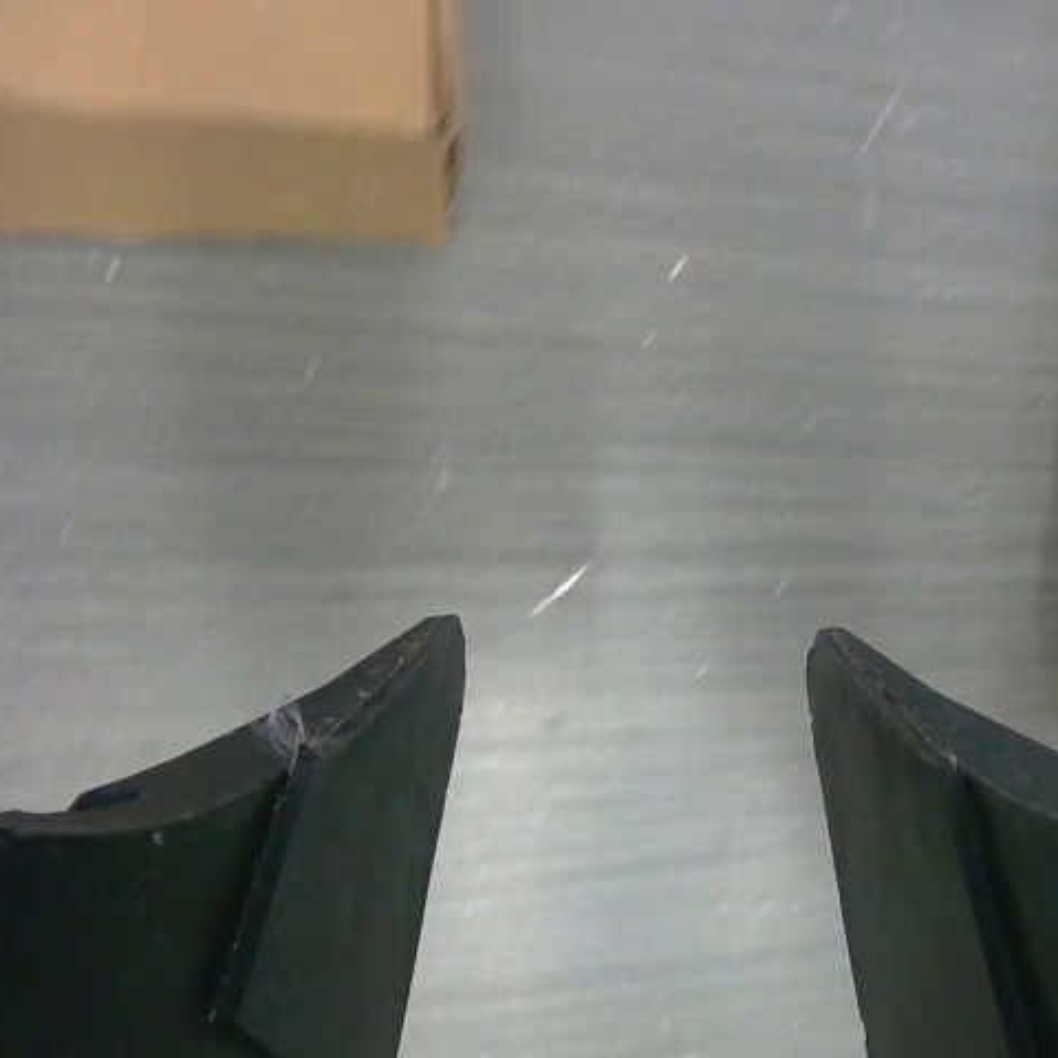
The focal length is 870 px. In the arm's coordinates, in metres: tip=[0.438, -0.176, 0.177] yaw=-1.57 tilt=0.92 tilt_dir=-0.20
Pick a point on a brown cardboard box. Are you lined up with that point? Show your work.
Brown cardboard box: pixel (142, 120)
Where the gripper would land, going straight down: (515, 584)
Offset right in the picture: about -0.105 m
Offset up in the picture: about 0.122 m
Picture right, in the arm's axes = (cos(yaw), sin(yaw)) = (cos(-1.57), sin(-1.57)) = (0.001, -1.000)
Picture up, in the arm's axes = (-sin(yaw), cos(yaw)) = (1.000, 0.001)
Move = offset right * picture right + offset up * picture up = -0.105 * (0.001, -1.000) + 0.122 * (1.000, 0.001) = (0.122, 0.105) m
Goal = tip + move = (0.438, -0.176) + (0.122, 0.105) = (0.560, -0.071) m
Length of the move = sqrt(0.122^2 + 0.105^2) = 0.161 m
Lined up (within 0.02 m)? 0.161 >= 0.02, so no
